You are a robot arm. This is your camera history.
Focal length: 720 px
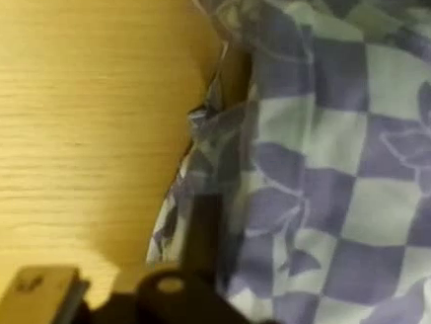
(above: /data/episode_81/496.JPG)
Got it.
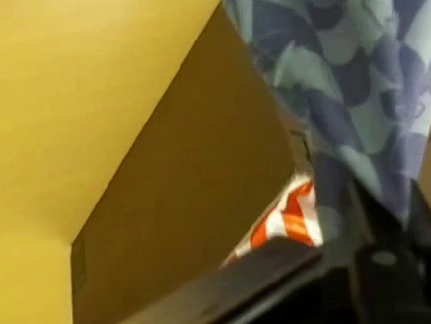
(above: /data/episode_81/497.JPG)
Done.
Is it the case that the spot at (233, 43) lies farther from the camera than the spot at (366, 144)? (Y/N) Y
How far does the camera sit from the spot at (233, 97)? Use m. 0.660 meters
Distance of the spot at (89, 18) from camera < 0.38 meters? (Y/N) N
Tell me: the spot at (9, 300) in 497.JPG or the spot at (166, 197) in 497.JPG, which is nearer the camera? the spot at (166, 197) in 497.JPG
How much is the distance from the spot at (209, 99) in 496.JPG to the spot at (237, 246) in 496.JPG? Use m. 0.176 meters
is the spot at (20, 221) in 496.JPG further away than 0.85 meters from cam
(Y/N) N
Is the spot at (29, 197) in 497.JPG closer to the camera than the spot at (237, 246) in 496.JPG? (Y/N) N
